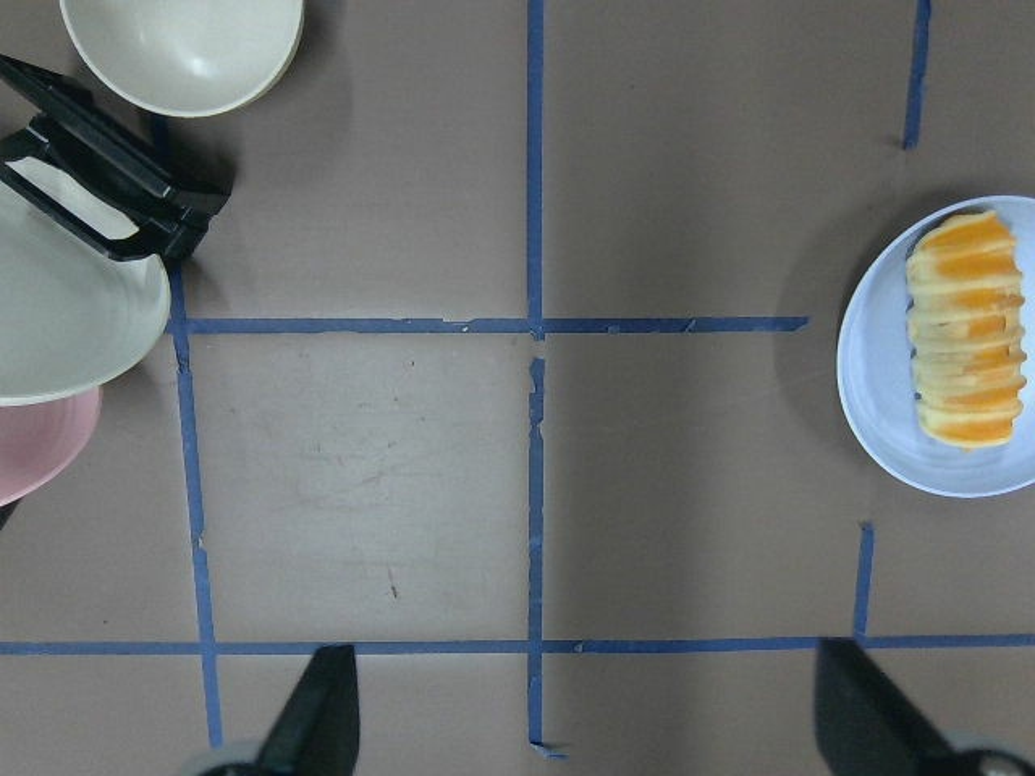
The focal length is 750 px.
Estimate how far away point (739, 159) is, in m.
0.488
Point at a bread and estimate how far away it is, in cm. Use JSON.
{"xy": [961, 270], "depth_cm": 46.2}
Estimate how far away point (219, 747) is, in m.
0.572
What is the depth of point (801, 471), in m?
0.534
